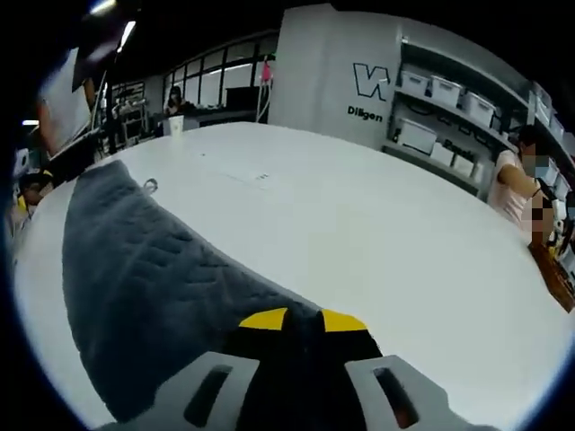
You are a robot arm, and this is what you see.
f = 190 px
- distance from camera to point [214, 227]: 197 mm
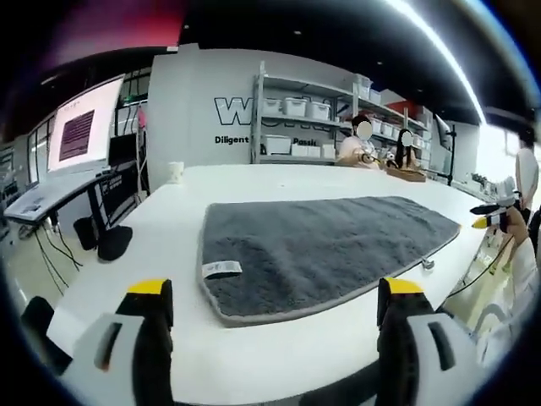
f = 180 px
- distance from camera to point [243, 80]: 2352 mm
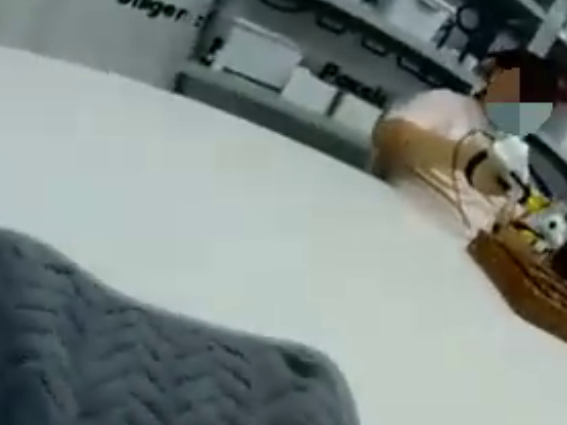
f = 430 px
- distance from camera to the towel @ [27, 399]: 152 mm
